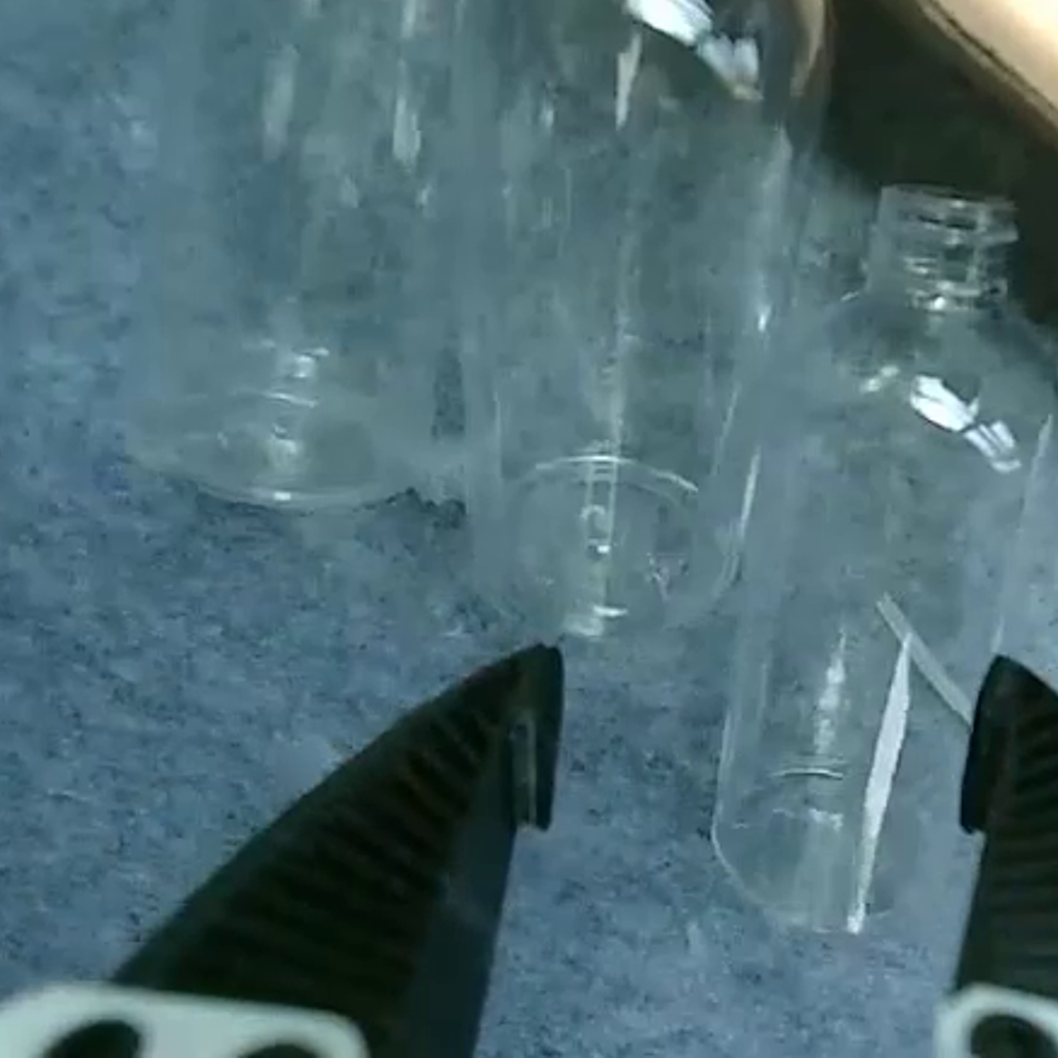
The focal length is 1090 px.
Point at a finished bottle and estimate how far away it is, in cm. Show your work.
Position in the image: (293, 327)
Opposite edges: (163, 176), (431, 211)
Size in pixels = sqrt((431 - 163)^2 + (211 - 176)^2) = 270 px
True size ≈ 4.2 cm
Distance from the camera = focal length * true size / size in pixels = 1090 * 4.2 / 270 = 17.0 cm
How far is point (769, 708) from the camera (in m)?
0.201
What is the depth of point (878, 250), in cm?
17.2
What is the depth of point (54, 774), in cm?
20.8
